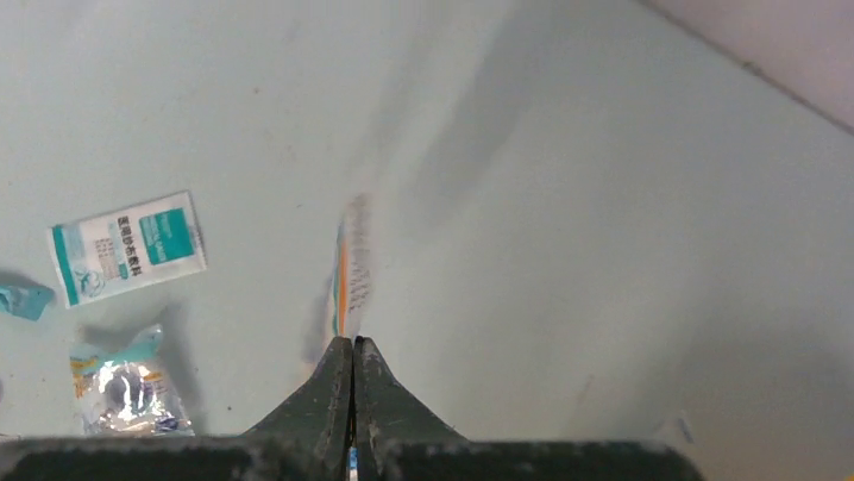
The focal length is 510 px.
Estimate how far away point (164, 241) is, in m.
0.37
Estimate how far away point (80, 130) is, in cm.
37.3
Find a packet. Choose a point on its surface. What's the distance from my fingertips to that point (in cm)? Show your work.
Where the fingertips would meet: pixel (353, 346), depth ≈ 14.9 cm
Packet: pixel (129, 249), depth ≈ 36.4 cm
Forward = object depth - fingertip depth = 36.4 - 14.9 = 21.5 cm
Right of the fingertips ≈ -16.1 cm
Down from the fingertips ≈ -4.5 cm
Total distance = sqrt(forward^2 + right^2 + down^2) = sqrt(21.5^2 + (-16.1)^2 + (-4.5)^2) = 27.2 cm
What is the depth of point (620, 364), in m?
0.39
